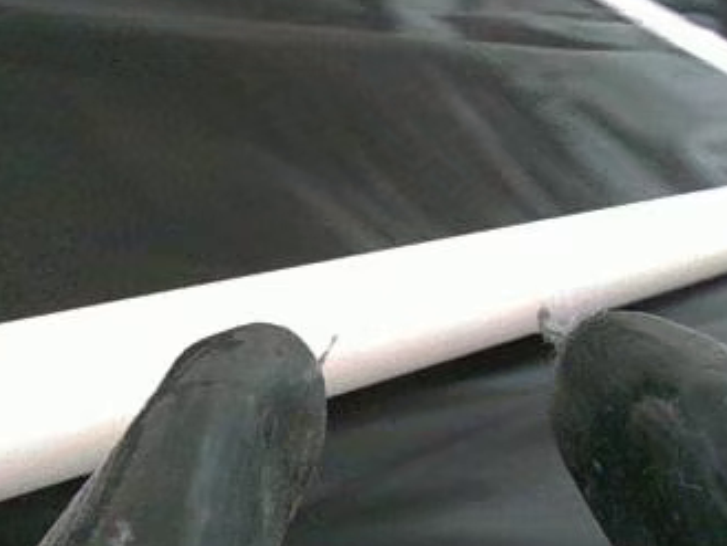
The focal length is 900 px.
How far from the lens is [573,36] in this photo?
18.24 inches

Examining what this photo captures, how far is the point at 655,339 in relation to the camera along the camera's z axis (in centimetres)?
8.3

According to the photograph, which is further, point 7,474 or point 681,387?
point 7,474

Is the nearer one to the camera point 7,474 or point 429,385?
point 7,474

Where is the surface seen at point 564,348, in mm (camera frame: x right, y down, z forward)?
(22, 8, 96)

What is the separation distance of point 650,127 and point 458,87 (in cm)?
8.5

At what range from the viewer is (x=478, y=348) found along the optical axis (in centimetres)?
24.3

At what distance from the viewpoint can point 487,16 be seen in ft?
1.517

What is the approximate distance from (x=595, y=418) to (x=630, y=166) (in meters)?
0.291

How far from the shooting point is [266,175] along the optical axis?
315 mm

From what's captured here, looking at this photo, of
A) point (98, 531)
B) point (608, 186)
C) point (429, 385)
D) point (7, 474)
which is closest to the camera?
point (98, 531)

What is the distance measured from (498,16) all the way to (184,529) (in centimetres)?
43.9

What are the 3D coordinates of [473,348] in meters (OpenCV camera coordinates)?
(0.030, 0.020, 0.241)

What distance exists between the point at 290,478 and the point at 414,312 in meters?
0.144

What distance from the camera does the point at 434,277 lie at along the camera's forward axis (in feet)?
0.757

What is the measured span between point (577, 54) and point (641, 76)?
0.105ft

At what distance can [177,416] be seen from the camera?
0.234 ft

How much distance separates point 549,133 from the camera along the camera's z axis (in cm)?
36.7

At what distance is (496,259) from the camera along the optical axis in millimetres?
243

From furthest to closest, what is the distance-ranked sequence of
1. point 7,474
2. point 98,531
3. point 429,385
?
point 429,385 → point 7,474 → point 98,531

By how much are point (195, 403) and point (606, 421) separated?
1.45 inches

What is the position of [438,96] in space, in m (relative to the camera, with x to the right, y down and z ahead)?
(0.031, -0.072, 0.374)
